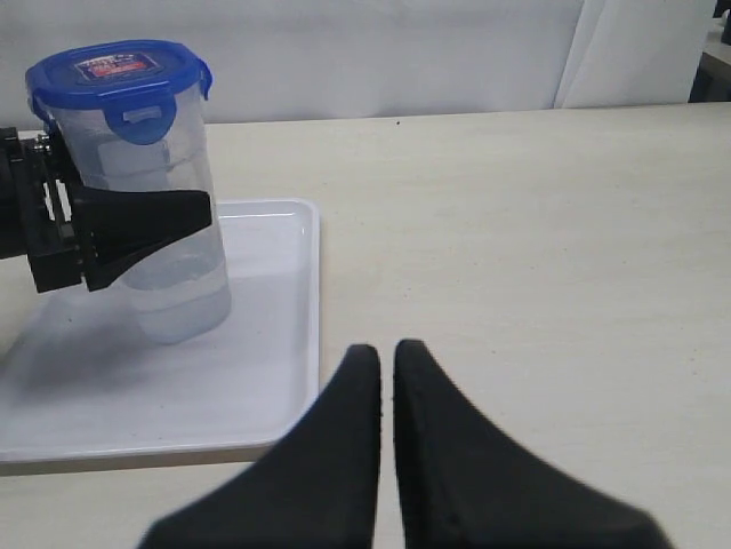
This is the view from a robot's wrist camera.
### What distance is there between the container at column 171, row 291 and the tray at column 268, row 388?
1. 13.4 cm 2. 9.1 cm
2

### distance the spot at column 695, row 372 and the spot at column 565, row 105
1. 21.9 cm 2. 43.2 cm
2

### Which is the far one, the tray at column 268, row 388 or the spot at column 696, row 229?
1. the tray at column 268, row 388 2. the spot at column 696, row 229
2

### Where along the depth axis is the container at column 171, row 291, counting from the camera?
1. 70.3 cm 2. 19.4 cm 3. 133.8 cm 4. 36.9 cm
4

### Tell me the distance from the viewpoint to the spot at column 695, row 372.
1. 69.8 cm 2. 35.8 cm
2

